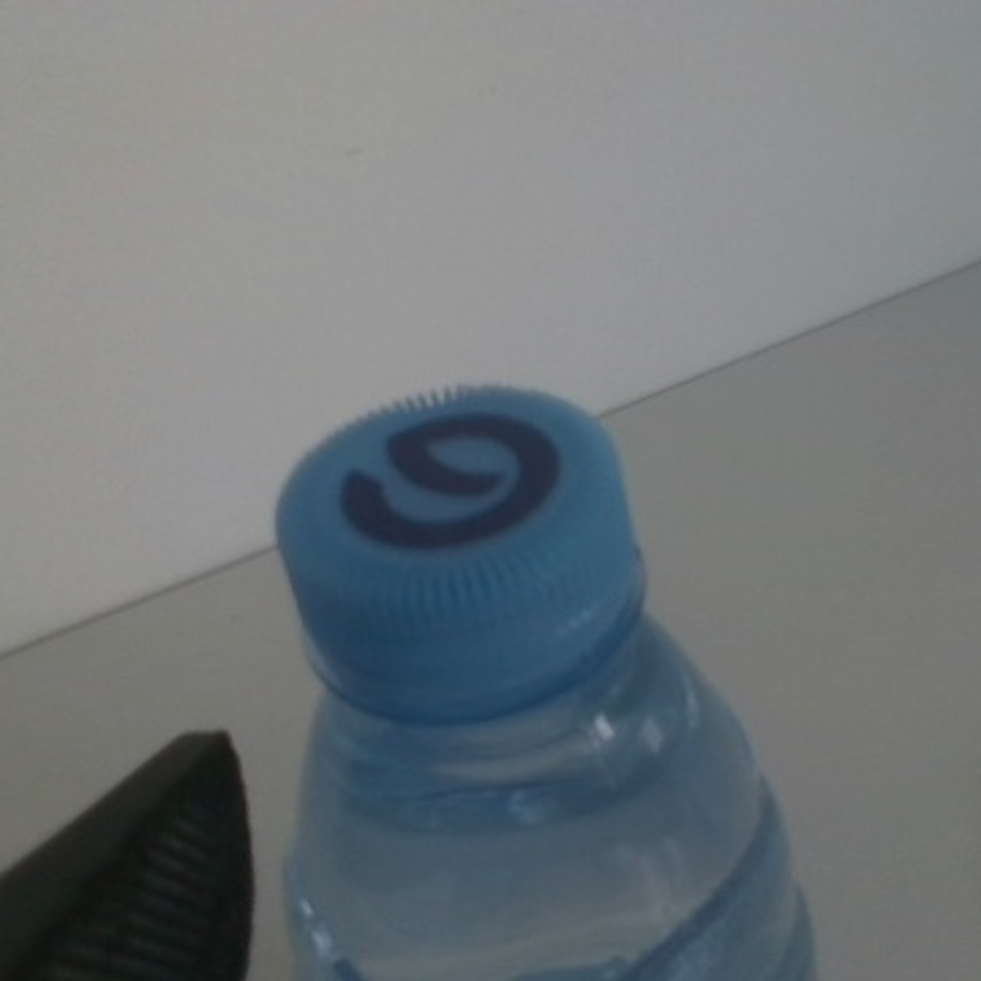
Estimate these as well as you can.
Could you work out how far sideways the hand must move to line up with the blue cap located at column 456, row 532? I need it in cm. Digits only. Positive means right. -4.2
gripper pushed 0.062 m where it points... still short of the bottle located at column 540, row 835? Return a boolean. true
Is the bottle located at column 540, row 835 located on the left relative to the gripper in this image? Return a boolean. true
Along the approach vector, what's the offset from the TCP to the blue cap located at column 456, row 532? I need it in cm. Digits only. 23.3
